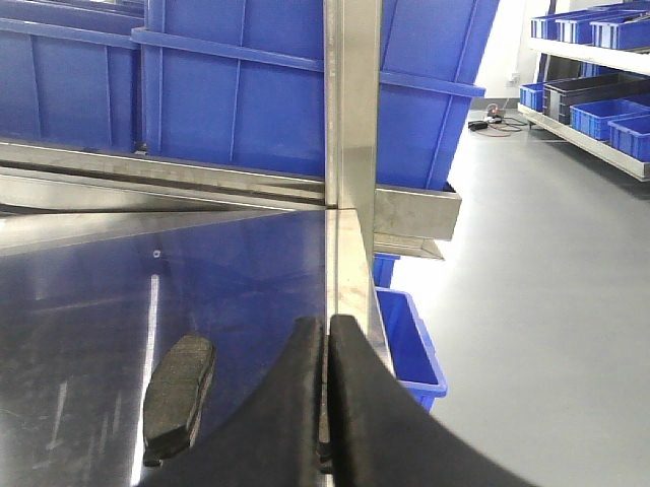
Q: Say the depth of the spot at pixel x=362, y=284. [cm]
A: approximately 47.4 centimeters
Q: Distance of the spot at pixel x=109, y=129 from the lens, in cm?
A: approximately 73.5 centimeters
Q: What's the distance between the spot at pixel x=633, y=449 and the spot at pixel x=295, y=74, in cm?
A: approximately 127.9 centimeters
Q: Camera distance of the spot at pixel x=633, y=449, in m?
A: approximately 1.277 meters
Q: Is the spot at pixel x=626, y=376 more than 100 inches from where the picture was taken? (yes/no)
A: no
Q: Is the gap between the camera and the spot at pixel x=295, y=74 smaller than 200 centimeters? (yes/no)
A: yes
